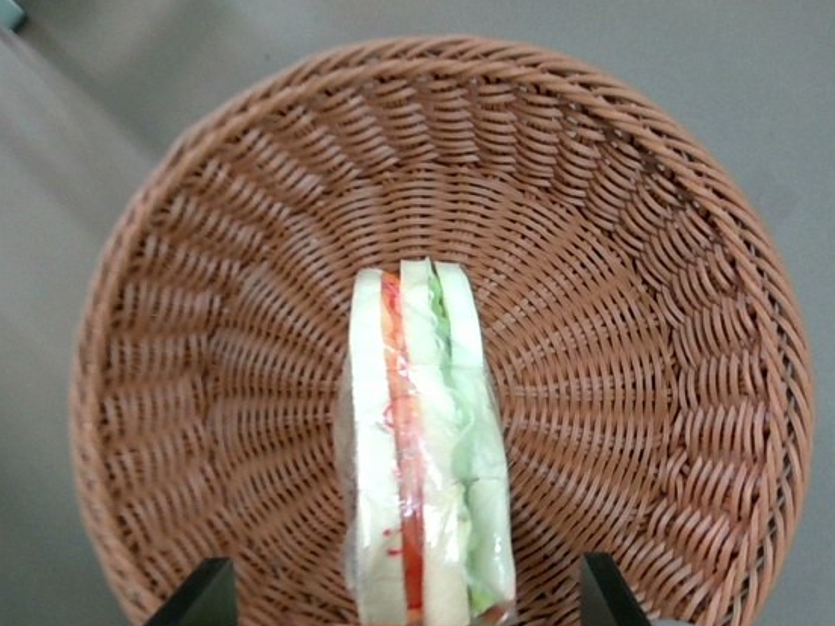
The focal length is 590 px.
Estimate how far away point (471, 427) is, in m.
0.197
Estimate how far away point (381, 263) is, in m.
0.267
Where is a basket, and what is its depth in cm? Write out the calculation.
Position in the image: (670, 280)
Opposite edges: (74, 369), (811, 369)
Apparent size = 811 − 74 = 737 px
Real size ≈ 29.0 cm
Distance = focal length × real size ÷ apparent size = 590 × 29.0 ÷ 737 = 23.2 cm
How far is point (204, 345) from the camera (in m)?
0.280
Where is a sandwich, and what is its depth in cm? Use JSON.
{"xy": [421, 461], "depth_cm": 18.5}
